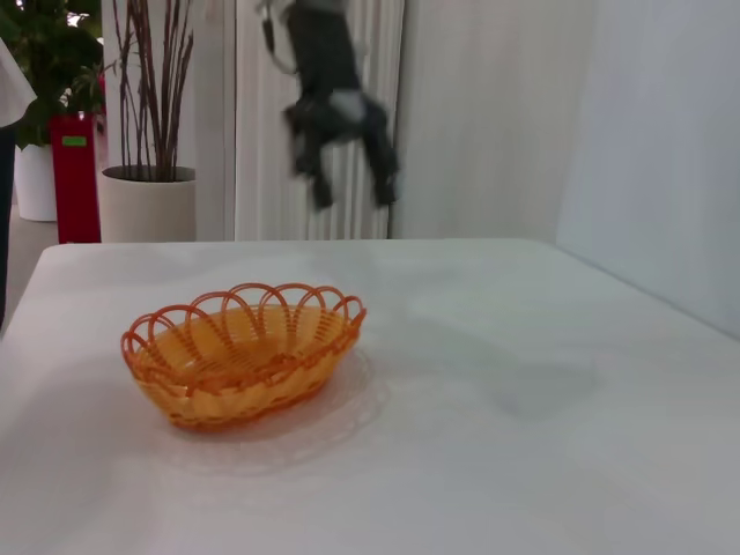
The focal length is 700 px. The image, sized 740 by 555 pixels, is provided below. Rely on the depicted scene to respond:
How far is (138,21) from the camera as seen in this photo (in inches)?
86.45

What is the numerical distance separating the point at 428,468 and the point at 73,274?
1.409 ft

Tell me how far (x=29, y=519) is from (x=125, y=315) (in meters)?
0.265

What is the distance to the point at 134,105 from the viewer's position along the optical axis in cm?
248.1

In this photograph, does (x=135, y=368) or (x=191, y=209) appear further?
(x=191, y=209)

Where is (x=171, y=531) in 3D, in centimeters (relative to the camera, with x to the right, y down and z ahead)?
(-9.5, 11.7, 32.6)

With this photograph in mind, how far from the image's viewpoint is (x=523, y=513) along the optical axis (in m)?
0.355

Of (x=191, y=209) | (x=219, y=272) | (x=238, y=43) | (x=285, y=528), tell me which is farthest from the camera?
(x=191, y=209)

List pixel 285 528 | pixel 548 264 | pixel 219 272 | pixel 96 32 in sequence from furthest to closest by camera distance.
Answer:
pixel 96 32 > pixel 548 264 > pixel 219 272 > pixel 285 528

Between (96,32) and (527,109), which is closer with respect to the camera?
(527,109)

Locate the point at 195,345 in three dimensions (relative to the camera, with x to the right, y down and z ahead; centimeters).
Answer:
(-12.4, 4.5, 48.0)

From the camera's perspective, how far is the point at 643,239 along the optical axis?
73.1 centimetres

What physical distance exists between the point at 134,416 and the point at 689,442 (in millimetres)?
339

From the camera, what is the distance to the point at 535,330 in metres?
0.602

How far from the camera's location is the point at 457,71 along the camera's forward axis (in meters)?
1.433

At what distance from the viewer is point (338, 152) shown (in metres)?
1.769

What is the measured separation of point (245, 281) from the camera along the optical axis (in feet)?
2.212

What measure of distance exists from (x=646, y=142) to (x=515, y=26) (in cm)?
55.8

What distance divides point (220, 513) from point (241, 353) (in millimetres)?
173

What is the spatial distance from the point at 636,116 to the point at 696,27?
4.24 inches

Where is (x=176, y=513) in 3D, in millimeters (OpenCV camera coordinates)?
(-96, 113, 338)

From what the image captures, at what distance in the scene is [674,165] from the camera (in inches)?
27.02

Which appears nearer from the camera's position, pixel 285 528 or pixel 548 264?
pixel 285 528
